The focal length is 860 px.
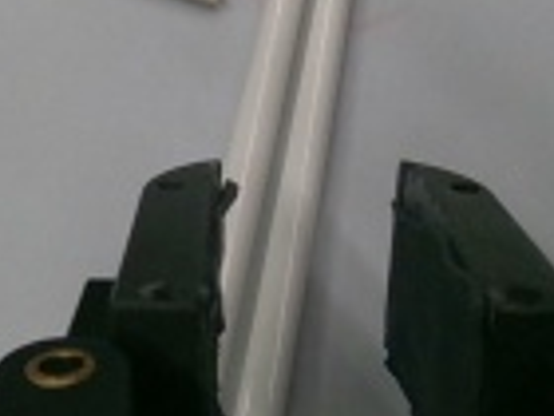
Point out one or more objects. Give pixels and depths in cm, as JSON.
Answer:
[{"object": "white chopsticks", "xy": [302, 65], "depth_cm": 14.6}]

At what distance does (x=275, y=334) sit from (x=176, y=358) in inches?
2.19

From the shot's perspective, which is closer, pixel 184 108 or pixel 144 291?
pixel 144 291

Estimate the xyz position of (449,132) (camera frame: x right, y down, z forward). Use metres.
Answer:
(0.027, -0.012, 0.140)

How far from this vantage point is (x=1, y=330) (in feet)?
0.438

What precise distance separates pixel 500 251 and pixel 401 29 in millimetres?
76

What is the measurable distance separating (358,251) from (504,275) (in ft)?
0.191

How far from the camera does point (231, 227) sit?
136 mm

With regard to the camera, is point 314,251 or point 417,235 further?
point 314,251

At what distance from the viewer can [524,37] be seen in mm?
145

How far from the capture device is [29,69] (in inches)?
5.98

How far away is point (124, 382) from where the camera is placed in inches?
2.70

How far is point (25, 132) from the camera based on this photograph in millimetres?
147

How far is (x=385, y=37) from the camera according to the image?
0.484 ft

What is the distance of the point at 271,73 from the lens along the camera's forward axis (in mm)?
146

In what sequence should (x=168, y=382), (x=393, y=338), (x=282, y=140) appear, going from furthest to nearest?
(x=282, y=140) → (x=393, y=338) → (x=168, y=382)

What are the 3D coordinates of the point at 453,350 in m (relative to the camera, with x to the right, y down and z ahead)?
(0.016, 0.013, 0.079)
